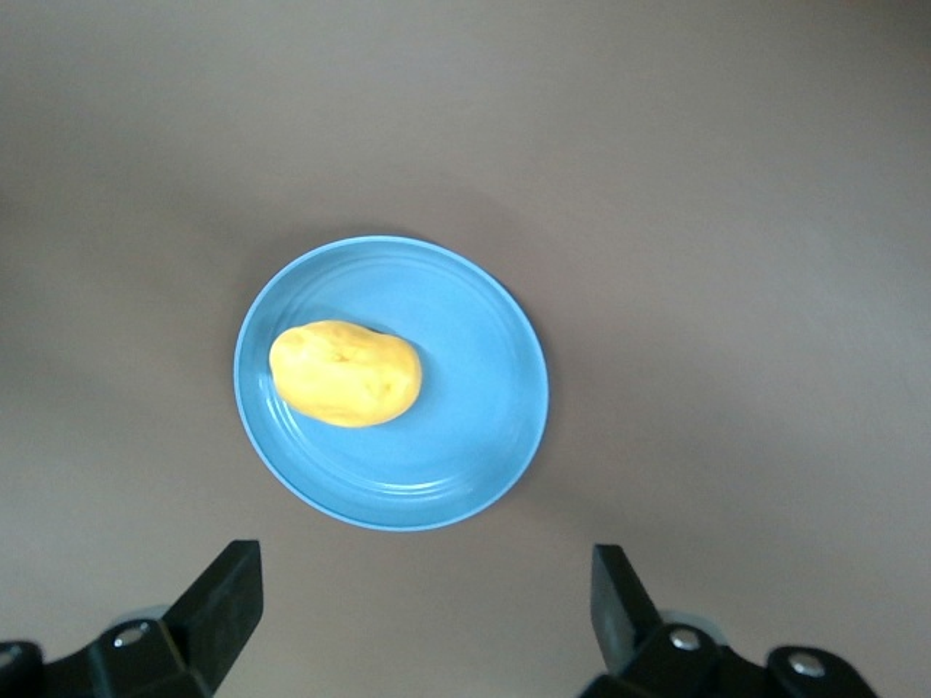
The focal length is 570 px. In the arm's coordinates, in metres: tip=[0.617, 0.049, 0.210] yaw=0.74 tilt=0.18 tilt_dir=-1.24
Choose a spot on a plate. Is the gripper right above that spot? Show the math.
Plate: at (472, 399)
Spot straight below the gripper: (472, 356)
Gap right in the image ≈ -0.001 m
Gap up in the image ≈ -0.029 m
Image right, in the arm's axes = (cos(yaw), sin(yaw)) = (cos(0.74), sin(0.74)) = (0.738, 0.674)
Image up, in the arm's axes = (-sin(yaw), cos(yaw)) = (-0.674, 0.738)
Move = gap right × image right + gap up × image up = -0.001 × (0.738, 0.674) + (-0.029) × (-0.674, 0.738) = (0.019, -0.022) m
Target = tip + move = (0.617, 0.049) + (0.019, -0.022) = (0.636, 0.027) m
Length of the move = √(0.019² + (-0.022)²) = 0.029 m
Lined up (within 0.02 m)? 0.029 ≥ 0.02, so no
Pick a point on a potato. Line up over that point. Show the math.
Potato: at (346, 374)
Spot straight below the gripper: (472, 356)
Gap right in the image ≈ -0.069 m
Gap up in the image ≈ 0.002 m
Image right, in the arm's axes = (cos(yaw), sin(yaw)) = (cos(0.74), sin(0.74)) = (0.738, 0.674)
Image up, in the arm's axes = (-sin(yaw), cos(yaw)) = (-0.674, 0.738)
Move = gap right × image right + gap up × image up = -0.069 × (0.738, 0.674) + 0.002 × (-0.674, 0.738) = (-0.052, -0.045) m
Target = tip + move = (0.617, 0.049) + (-0.052, -0.045) = (0.565, 0.004) m
Length of the move = √((-0.052)² + (-0.045)²) = 0.069 m
Lined up before moving (within 0.02 m)? 0.069 ≥ 0.02, so no
